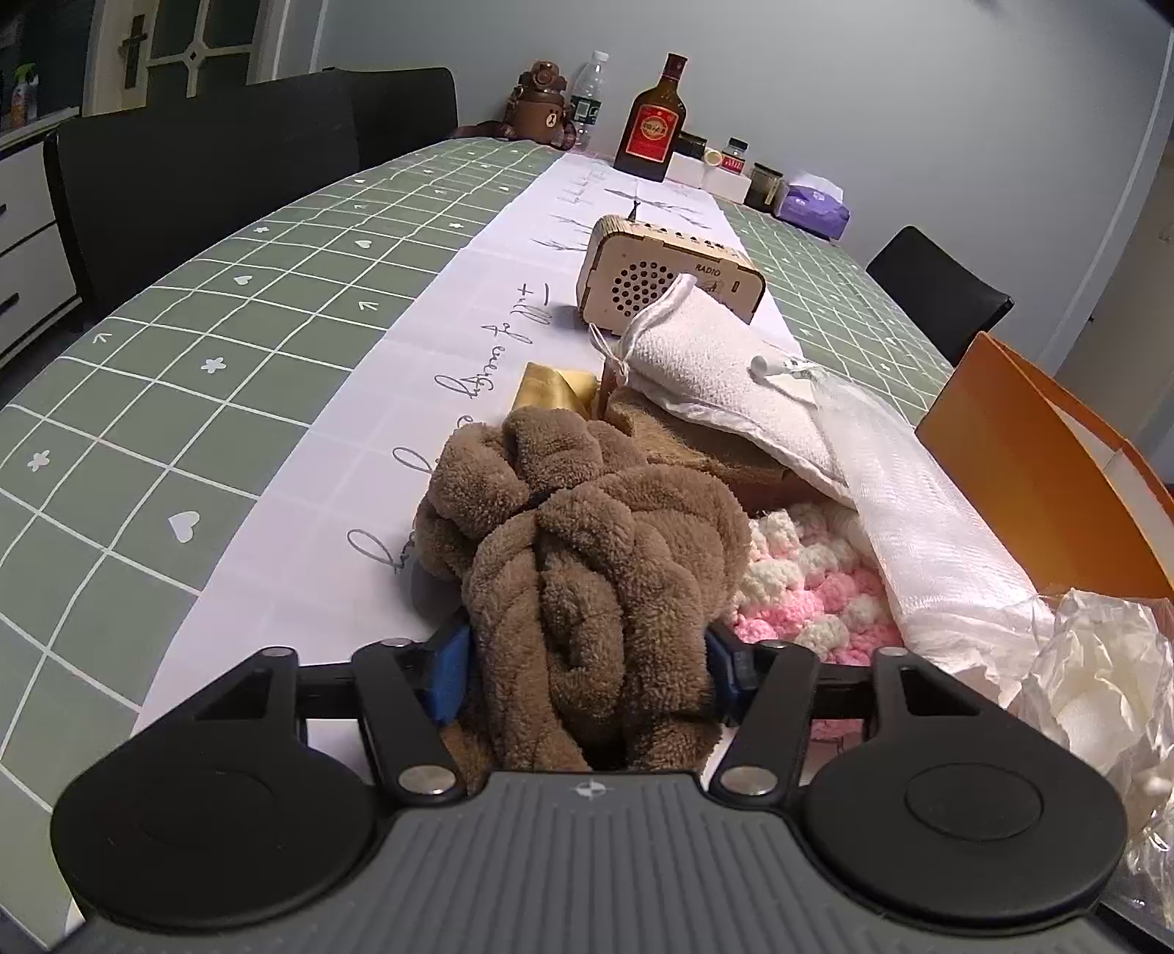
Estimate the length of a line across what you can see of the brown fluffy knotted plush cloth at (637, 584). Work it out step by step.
Physical size ≈ 7.2 cm
Endpoints: (463, 600), (740, 576)
Apparent size = √((740 − 463)² + (600 − 576)²) = 278 px
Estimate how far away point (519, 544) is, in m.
0.13
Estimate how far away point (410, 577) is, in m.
0.18
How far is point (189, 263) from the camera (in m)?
0.29
